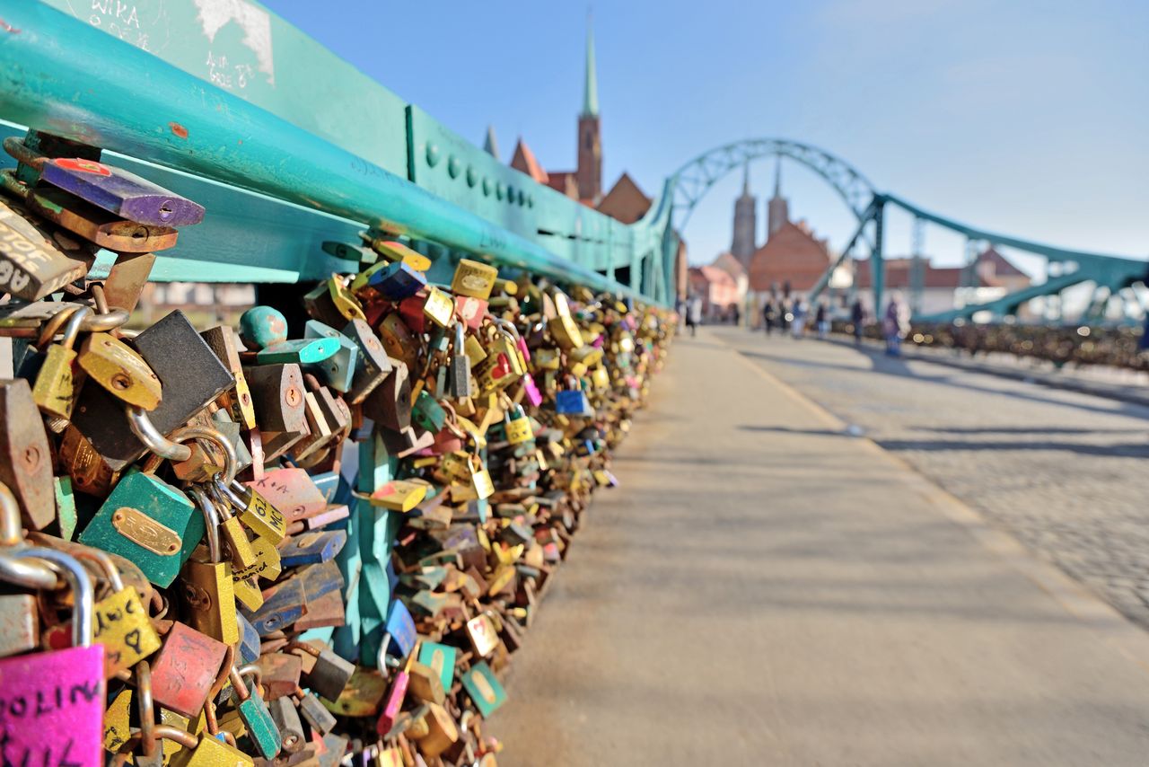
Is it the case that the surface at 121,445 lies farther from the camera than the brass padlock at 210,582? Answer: no
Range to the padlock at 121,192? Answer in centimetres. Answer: 29.5 centimetres
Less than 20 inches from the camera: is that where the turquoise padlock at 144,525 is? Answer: yes
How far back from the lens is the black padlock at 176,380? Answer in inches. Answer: 12.2 inches
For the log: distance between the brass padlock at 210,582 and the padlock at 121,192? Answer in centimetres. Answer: 17.9 centimetres
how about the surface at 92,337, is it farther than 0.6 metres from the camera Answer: no
